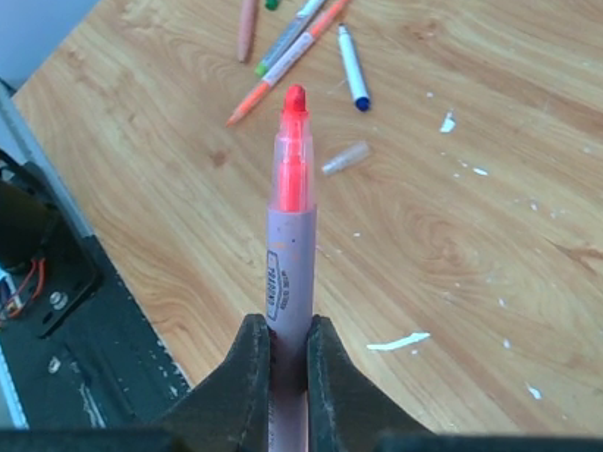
Question: Depth check: which is nearer the camera, the pink-tipped pen at (289, 234) or the surface at (490, 416)? Tell me briefly.
Answer: The pink-tipped pen at (289, 234) is closer.

Question: I need to know: is the surface at (358, 316) over 9 inches from the camera? (Y/N)
Answer: Y

Question: What's the spatial distance between the pink-tipped pen at (289, 234) and the surface at (358, 316)? Tell me briefly.
Answer: About 8.0 inches.

Question: Compute the depth difference, the surface at (203, 294) minus the surface at (578, 219). Tell me briefly.
Answer: Roughly 3.8 inches.

